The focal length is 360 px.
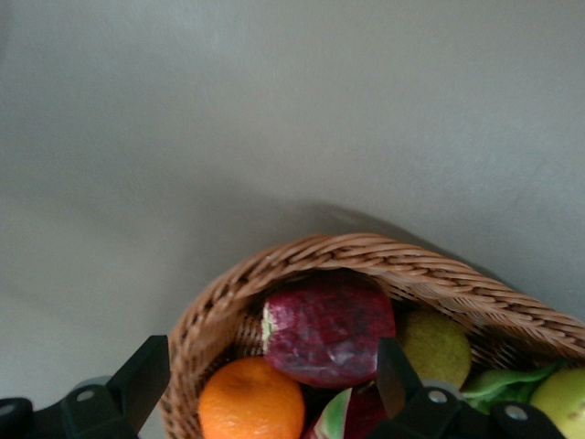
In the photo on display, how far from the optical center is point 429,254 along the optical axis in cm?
19.8

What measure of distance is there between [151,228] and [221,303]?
0.10 m

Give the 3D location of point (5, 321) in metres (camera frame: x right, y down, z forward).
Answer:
(-0.248, 0.084, 0.301)

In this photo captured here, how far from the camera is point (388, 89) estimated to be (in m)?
0.23

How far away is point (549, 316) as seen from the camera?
0.20 metres

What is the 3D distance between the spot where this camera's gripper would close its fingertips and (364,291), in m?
0.07

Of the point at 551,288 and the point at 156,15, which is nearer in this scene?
the point at 156,15

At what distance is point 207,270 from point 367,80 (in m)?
0.18

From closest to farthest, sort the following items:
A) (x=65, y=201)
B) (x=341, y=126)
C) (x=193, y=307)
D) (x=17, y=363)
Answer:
(x=193, y=307) → (x=341, y=126) → (x=65, y=201) → (x=17, y=363)

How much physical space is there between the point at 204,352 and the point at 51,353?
169mm

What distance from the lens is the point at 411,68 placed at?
22.6cm

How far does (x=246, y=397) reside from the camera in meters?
0.22

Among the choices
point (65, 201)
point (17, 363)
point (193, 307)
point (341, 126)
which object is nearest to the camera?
point (193, 307)

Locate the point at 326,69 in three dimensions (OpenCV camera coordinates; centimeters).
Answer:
(2.0, -10.0, 23.1)

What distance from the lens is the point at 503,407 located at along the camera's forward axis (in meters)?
0.10

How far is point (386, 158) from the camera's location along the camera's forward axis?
24.3 centimetres

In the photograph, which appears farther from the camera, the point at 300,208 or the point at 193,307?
the point at 300,208

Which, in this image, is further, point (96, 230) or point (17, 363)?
point (17, 363)

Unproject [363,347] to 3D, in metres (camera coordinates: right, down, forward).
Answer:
(0.036, 0.067, 0.189)

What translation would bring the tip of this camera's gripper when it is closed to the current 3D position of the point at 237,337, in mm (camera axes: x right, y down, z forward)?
(-34, 24, 102)

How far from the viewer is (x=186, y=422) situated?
24.0cm

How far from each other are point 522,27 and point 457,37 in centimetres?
3.8

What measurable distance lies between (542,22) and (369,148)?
126 millimetres

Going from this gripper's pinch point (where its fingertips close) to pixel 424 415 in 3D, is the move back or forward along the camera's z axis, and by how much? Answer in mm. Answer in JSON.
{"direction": "back", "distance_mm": 68}

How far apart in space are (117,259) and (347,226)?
181 mm

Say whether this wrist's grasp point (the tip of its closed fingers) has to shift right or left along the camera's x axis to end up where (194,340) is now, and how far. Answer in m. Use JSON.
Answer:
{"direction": "left", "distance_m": 0.052}

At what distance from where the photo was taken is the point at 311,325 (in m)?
0.19
